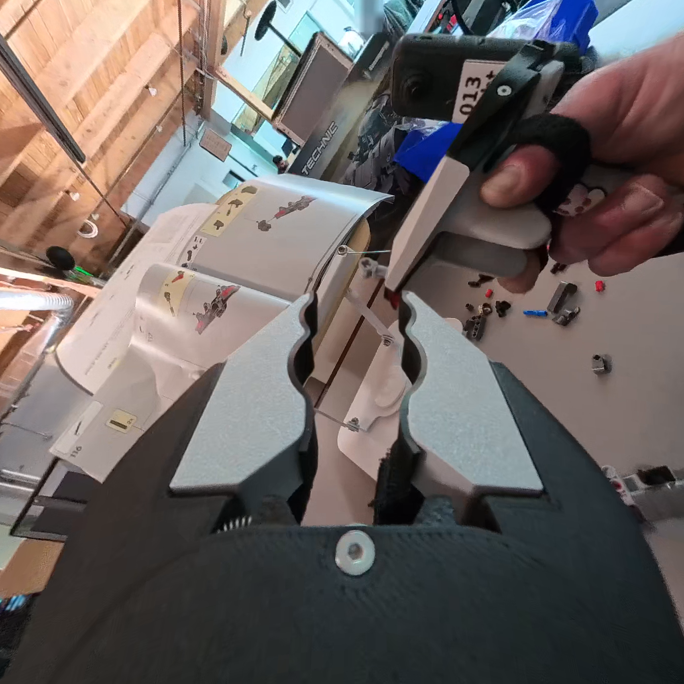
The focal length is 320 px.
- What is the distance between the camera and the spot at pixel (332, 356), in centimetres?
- 67.9 centimetres
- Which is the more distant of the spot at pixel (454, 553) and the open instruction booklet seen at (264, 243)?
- the open instruction booklet seen at (264, 243)
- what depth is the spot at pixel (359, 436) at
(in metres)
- 0.464 metres
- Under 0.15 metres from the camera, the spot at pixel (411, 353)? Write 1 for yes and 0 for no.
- 1
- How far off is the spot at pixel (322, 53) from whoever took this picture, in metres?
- 0.811 metres
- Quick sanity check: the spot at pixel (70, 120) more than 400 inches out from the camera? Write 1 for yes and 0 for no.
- 0
